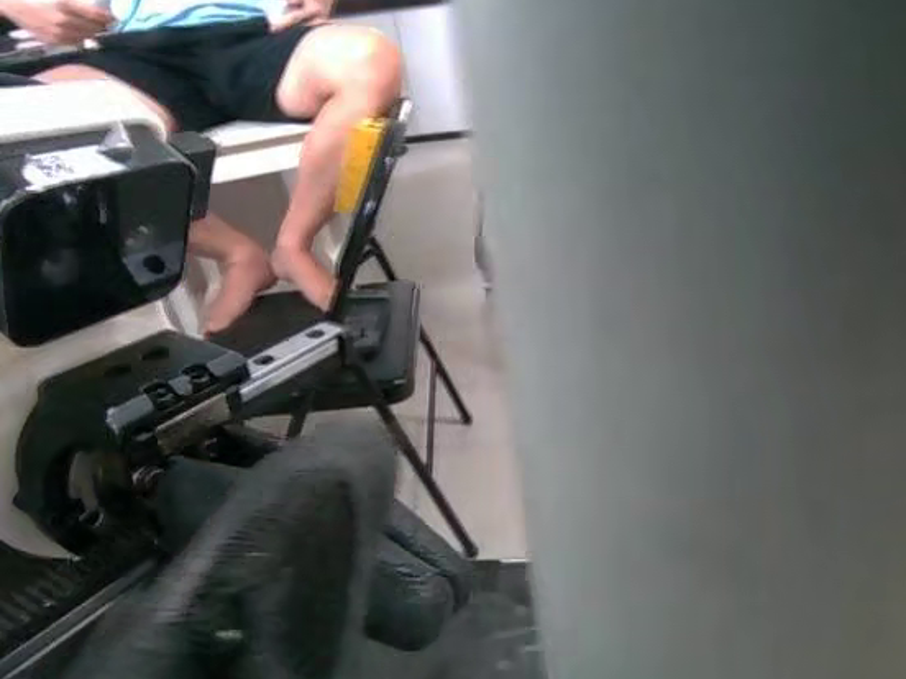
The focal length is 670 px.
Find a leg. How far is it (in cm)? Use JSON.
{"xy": [340, 79], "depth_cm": 94.5}
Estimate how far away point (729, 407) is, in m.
0.07
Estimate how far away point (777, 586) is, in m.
0.07
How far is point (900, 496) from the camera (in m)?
0.07
